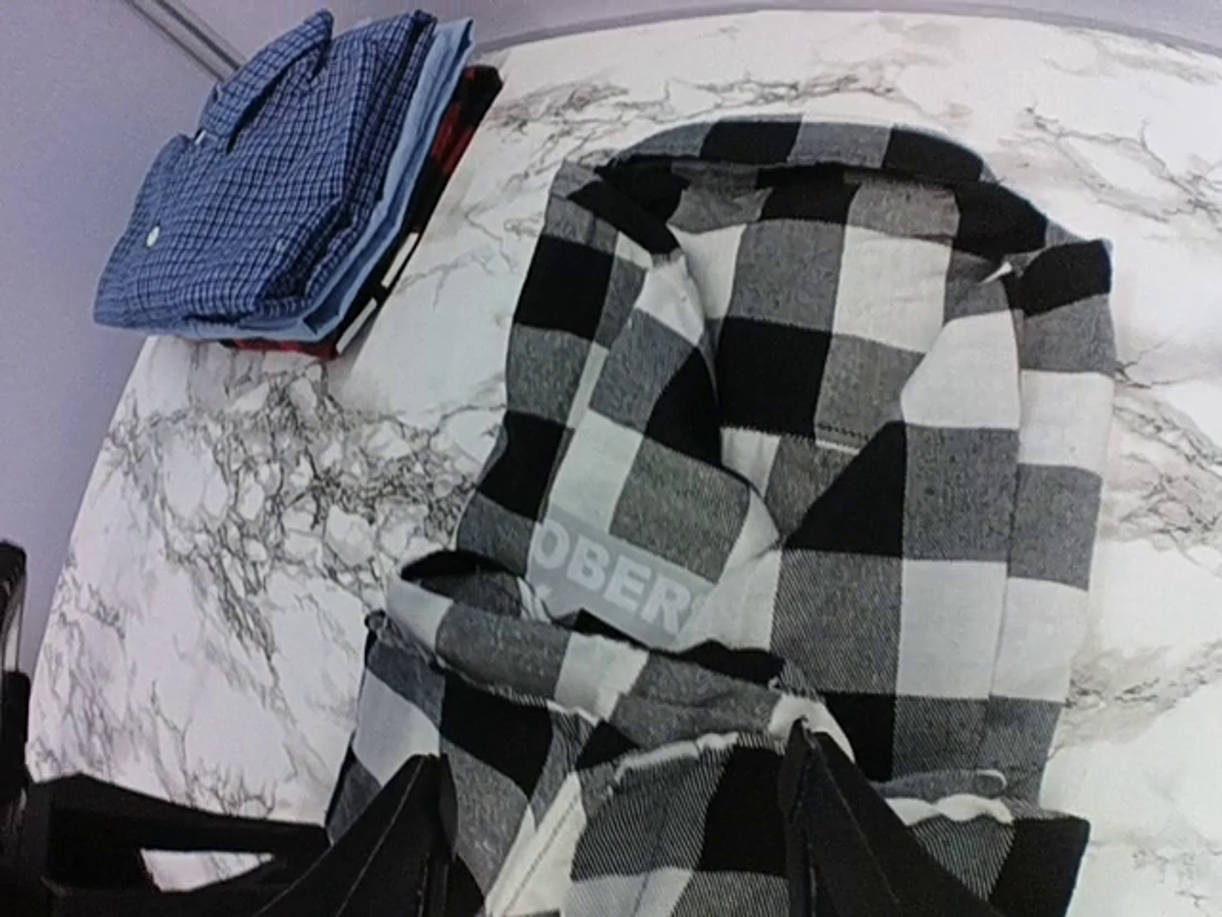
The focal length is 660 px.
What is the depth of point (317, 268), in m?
0.299
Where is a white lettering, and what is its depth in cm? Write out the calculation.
Position in the image: (631, 577)
Edge pixels: (619, 606), (635, 563)
Apparent span = sqrt((635 - 619)^2 + (606 - 563)^2) = 46 px
Actual span: about 1.5 cm
Distance = focal length * actual span / apparent span = 660 * 1.5 / 46 = 21.5 cm
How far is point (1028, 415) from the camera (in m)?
0.173
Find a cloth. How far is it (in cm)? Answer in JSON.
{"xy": [787, 491], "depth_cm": 20.9}
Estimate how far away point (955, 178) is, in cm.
19.9
